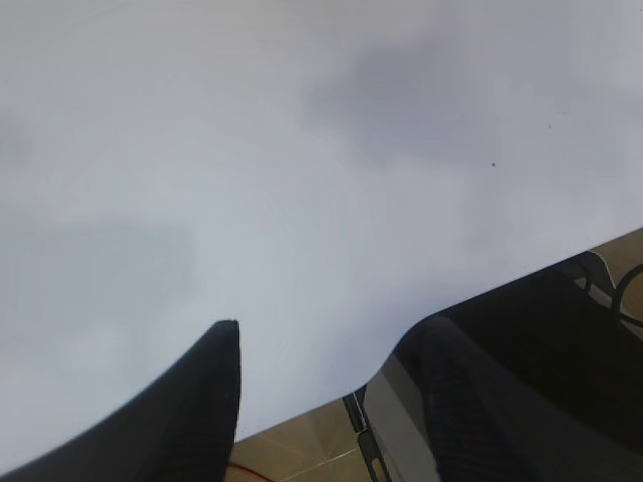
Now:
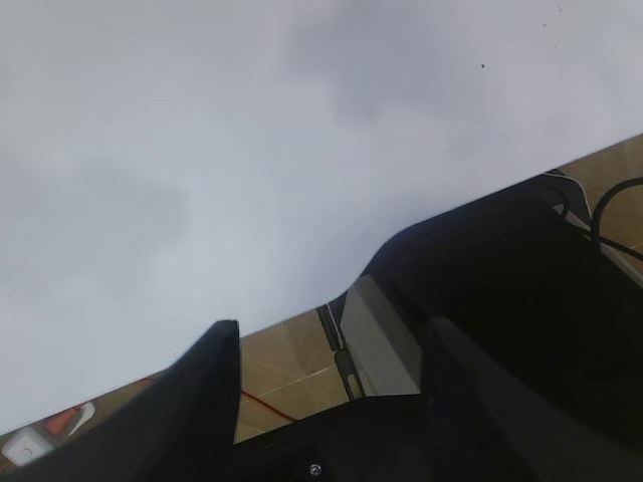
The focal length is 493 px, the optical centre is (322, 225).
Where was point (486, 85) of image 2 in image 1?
[496, 181]
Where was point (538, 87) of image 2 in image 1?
[545, 182]
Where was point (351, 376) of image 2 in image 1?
[375, 460]
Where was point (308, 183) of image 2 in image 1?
[332, 274]
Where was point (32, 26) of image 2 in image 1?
[85, 140]
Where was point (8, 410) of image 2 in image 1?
out of view
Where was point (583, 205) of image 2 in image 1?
[605, 275]
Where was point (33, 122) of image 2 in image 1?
[81, 224]
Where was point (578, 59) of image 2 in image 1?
[582, 155]
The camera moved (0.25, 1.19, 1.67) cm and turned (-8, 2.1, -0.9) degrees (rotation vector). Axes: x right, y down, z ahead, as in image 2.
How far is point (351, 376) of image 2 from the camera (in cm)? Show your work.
Match in image 1: (375, 460)
Lens distortion: small
Without the rotation = (375, 460) rotated by (8, -2.1, 0.9) degrees = (351, 380)
Parallax in y = 380 - 376 = 4 px, too small to triangulate
Depth ≈ 88.9 cm
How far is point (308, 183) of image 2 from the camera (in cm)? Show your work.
Match in image 1: (332, 274)
Lens distortion: small
Without the rotation = (332, 274) rotated by (8, -2.1, 0.9) degrees = (314, 205)
Parallax in y = 205 - 183 = 22 px
Pixels from centre = 205 - 225 = -20 px
Depth = (focal length × move down - pixels from centre × move ahead) / parallax = (493 × 1.19 - (-20) × 1.67) / 22 = (586.67 - (-33.4)) / 22 = 620.07 / 22 = 28.2 cm
